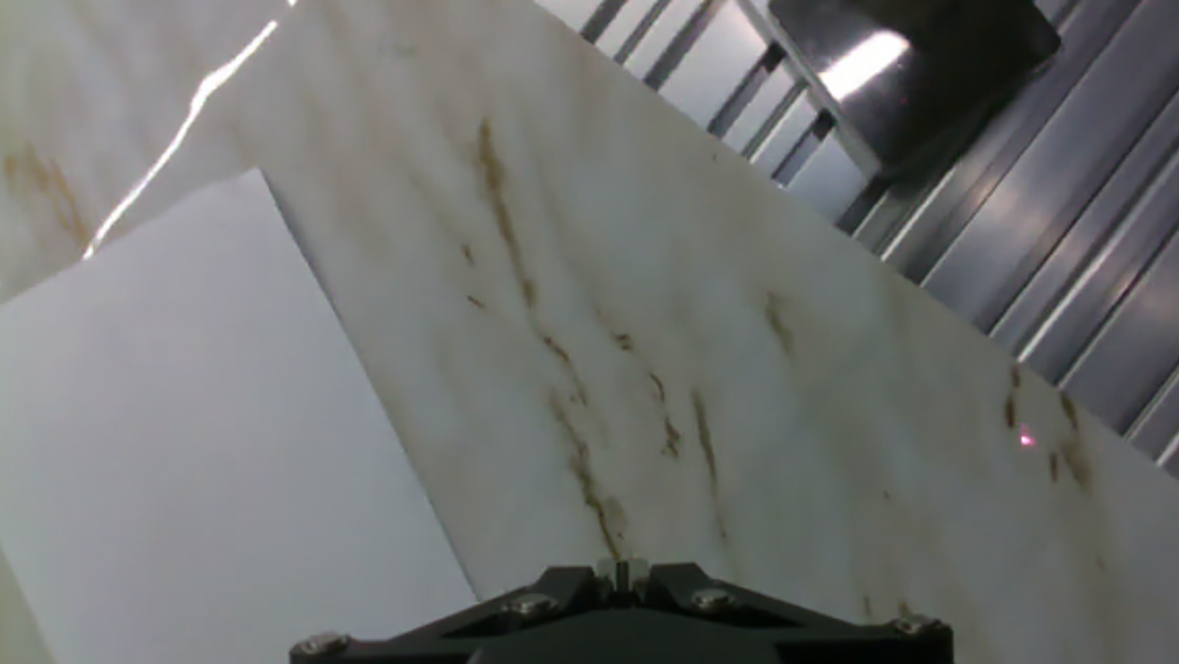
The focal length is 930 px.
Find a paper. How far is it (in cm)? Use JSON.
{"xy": [199, 487], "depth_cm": 47.2}
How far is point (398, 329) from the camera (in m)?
0.466
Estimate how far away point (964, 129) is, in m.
0.447
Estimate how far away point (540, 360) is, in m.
0.460
